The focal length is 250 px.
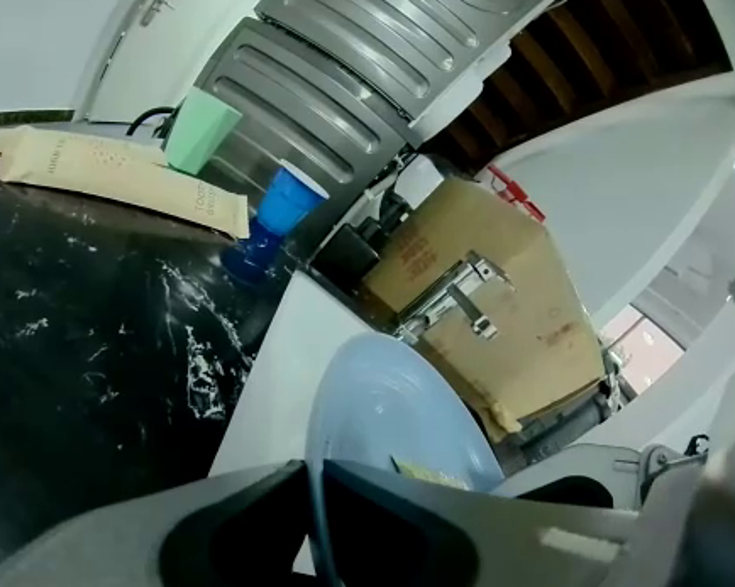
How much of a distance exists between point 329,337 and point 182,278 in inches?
5.79

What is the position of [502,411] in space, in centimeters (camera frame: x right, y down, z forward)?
(33.6, 27.0, 56.7)

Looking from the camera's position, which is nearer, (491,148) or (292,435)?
(292,435)

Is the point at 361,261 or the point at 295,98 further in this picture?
the point at 295,98

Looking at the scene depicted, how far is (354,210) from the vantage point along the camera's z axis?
65.5cm

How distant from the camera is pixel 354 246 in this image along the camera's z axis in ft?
1.095

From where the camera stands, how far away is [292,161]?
0.582 meters

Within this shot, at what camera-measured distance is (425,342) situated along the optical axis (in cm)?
52.1

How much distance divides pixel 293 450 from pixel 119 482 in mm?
86

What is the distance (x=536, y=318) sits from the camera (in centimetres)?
50.2

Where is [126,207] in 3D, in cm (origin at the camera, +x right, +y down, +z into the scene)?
(-17.1, -7.4, 13.6)

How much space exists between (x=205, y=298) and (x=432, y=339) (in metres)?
0.468

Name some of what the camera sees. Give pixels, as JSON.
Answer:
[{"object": "plate", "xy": [398, 413]}]

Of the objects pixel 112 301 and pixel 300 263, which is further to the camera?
pixel 300 263

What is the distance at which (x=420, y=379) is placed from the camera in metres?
0.194

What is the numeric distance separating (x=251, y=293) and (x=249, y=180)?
534mm

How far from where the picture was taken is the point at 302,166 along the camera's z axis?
58.9 centimetres

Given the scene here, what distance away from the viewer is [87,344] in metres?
0.063
